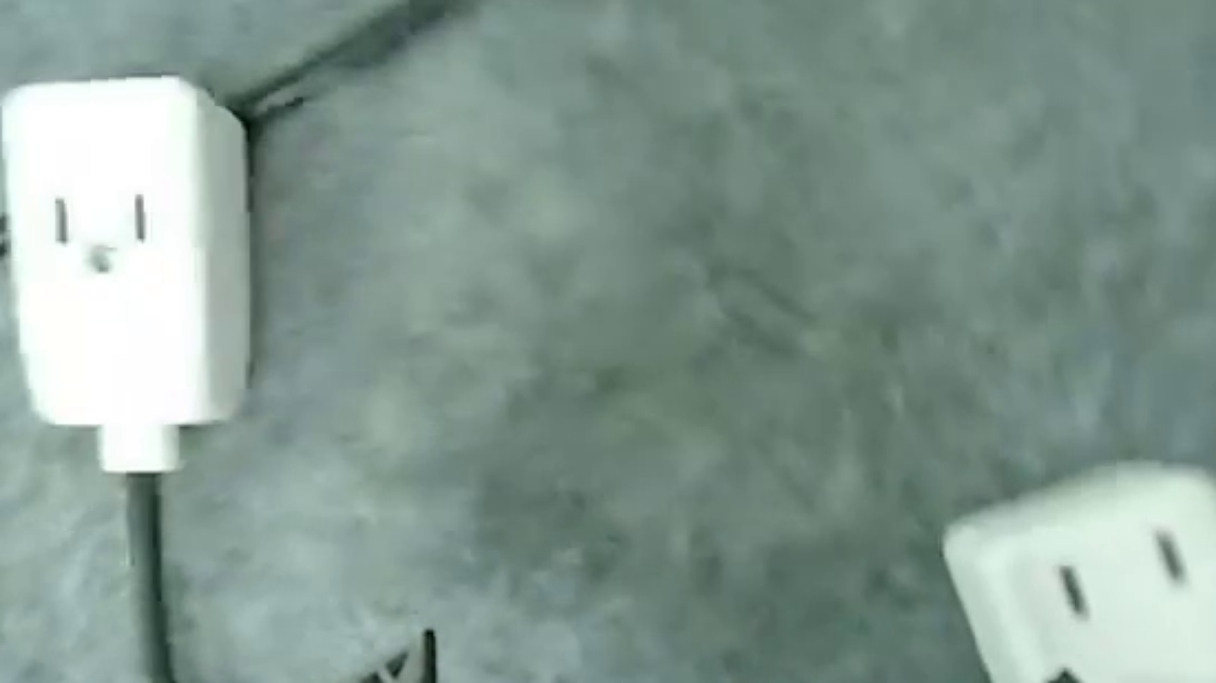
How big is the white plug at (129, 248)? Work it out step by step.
Real size ≈ 4.7 cm
Edges: (120, 81), (143, 472)
Size in the image = √((143 − 120)² + (472 − 81)²) = 392 px
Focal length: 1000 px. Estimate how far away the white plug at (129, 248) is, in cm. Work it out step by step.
Depth = focal length × real size / size in the image = 1000 × 4.7 / 392 = 12.0 cm
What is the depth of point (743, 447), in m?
0.126
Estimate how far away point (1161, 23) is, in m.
0.112
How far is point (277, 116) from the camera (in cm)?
12.2
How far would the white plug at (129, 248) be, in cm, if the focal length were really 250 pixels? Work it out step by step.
Depth = focal length × real size / size in the image = 250 × 4.7 / 392 = 3.0 cm
